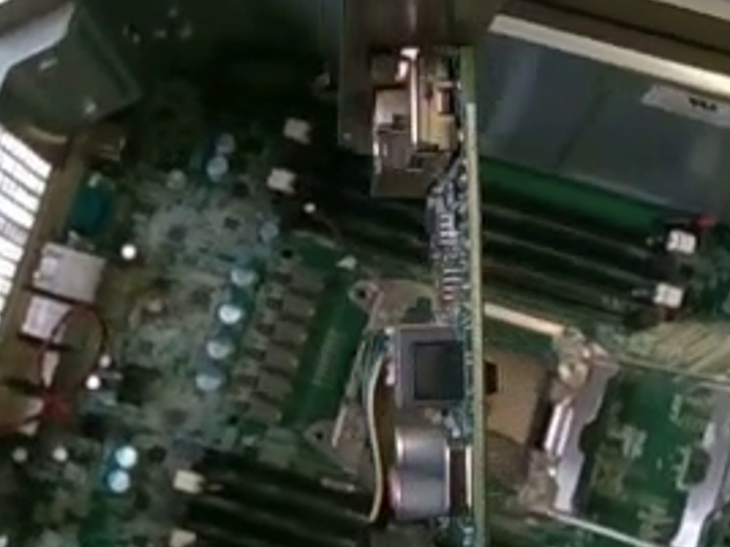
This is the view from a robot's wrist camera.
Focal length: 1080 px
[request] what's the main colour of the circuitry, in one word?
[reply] green
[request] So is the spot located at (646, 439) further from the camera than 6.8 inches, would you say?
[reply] Yep
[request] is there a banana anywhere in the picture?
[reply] no, there's no banana in view.
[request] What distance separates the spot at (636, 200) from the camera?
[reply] 16.1 inches
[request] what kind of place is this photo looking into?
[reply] it's looking down into an open computer case full of electronics.
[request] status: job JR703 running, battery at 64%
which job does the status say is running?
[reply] the job running is JR703.
